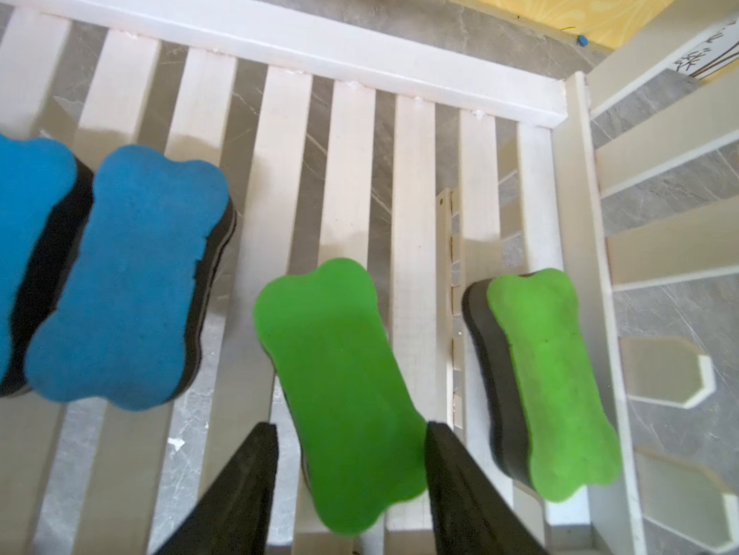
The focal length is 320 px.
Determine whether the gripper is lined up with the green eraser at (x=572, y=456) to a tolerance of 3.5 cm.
no
